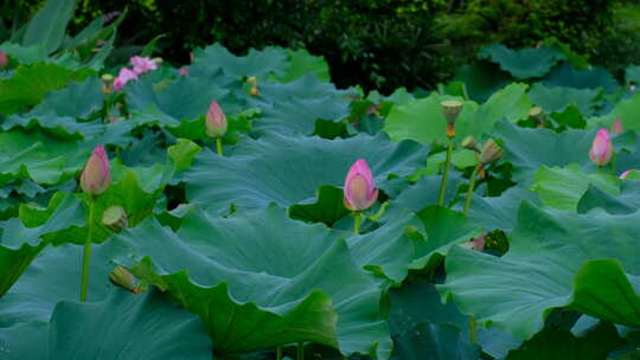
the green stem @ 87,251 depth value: 2.69m
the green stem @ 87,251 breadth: 0.01m
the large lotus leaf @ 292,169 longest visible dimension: 0.61m
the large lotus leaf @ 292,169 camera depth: 3.54m
